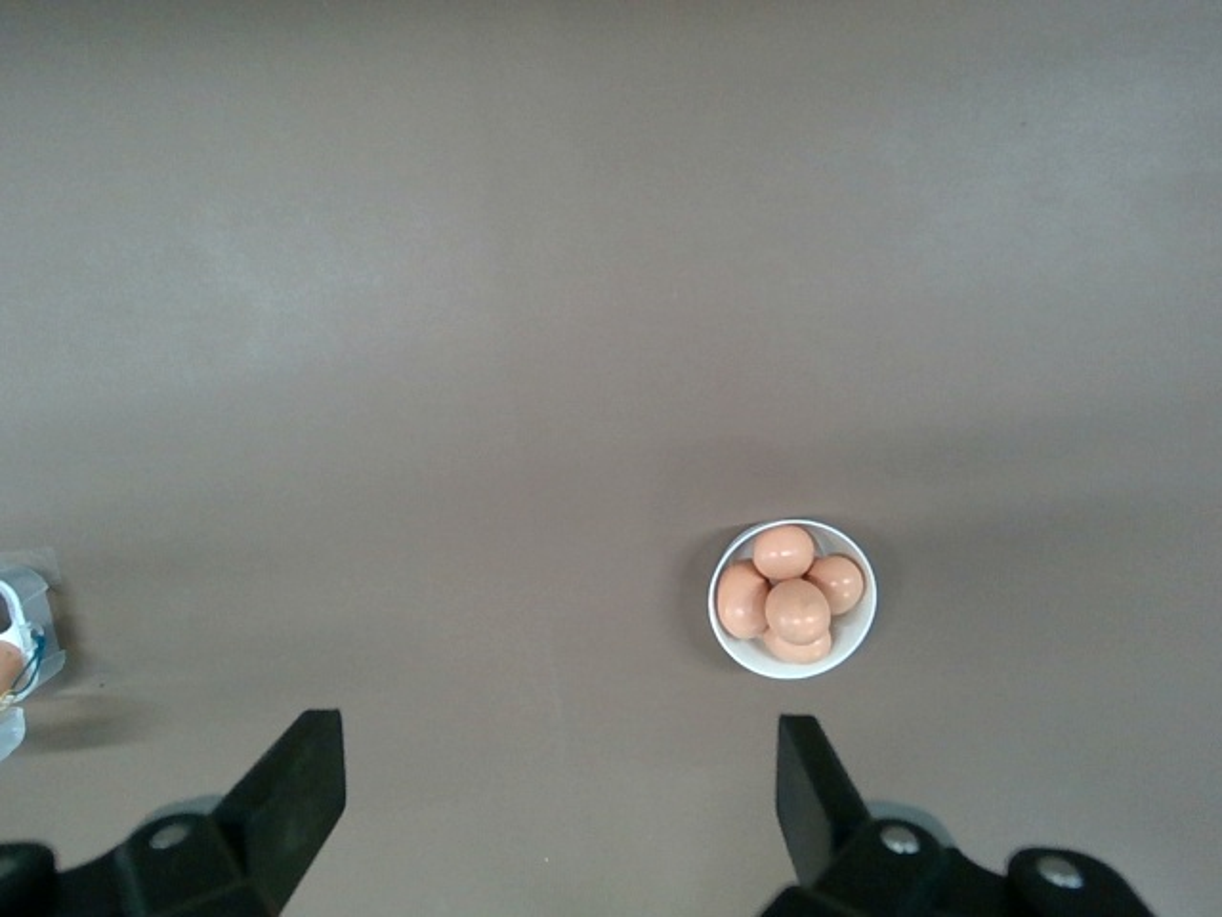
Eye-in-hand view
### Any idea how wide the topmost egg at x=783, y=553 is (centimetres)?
4.3

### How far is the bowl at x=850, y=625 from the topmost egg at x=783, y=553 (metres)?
0.079

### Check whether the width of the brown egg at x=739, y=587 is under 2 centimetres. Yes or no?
No.

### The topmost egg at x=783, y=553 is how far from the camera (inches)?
20.1

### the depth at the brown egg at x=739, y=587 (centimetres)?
52.6

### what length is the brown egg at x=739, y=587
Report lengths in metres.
0.053

